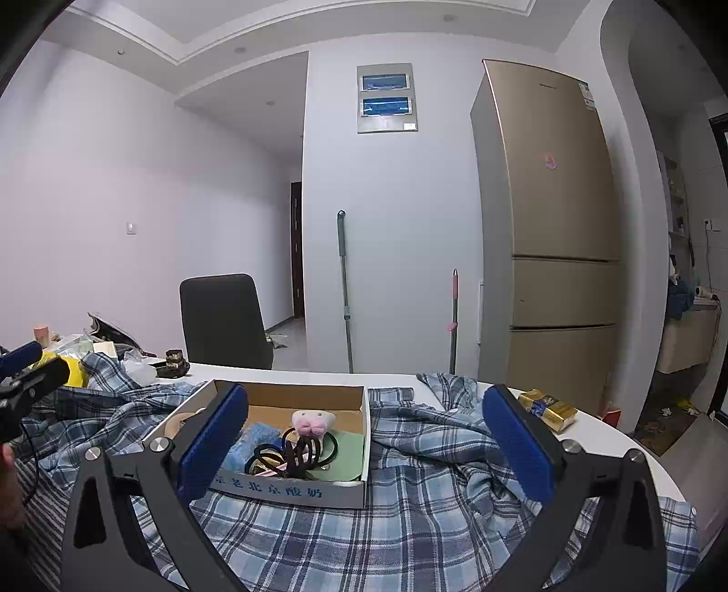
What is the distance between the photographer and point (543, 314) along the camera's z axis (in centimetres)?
85.0

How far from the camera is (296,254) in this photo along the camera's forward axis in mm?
4333

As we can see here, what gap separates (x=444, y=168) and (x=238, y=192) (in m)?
2.415

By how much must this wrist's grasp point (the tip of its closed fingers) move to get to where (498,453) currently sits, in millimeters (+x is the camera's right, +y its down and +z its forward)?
(122, 99, 77)

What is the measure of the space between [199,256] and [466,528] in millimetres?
2673

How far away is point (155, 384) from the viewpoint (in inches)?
16.95

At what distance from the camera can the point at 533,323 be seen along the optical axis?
863 mm

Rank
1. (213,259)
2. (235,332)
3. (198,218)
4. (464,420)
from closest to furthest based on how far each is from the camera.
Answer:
(464,420) < (235,332) < (198,218) < (213,259)

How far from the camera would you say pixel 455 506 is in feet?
0.650

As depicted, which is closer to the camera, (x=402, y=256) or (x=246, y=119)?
(x=402, y=256)

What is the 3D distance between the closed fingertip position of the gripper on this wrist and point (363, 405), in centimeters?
24.0

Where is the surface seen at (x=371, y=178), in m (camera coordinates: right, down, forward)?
(0.045, -0.661, 1.366)

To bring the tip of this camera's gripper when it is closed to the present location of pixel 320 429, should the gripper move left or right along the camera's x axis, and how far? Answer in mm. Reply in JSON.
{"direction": "left", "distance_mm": 43}

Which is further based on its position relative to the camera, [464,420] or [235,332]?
[235,332]

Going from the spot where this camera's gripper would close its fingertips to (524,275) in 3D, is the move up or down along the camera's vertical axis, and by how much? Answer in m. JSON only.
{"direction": "up", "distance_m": 0.134}

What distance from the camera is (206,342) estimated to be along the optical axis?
1.097m

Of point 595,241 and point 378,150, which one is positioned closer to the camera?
point 595,241

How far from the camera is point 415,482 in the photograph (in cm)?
23.7

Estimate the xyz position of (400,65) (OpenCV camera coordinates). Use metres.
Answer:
(0.221, -1.415, 1.201)

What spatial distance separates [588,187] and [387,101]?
3.706 ft

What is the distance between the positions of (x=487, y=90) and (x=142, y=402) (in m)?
1.393

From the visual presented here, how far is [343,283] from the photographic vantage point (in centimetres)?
146.3

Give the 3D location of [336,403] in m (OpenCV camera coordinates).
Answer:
(-0.038, 0.140, 0.377)

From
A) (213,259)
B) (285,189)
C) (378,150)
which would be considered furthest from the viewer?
(285,189)

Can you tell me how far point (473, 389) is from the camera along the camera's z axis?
411 mm

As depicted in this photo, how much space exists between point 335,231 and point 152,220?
1.486 m

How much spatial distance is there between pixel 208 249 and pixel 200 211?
372 millimetres
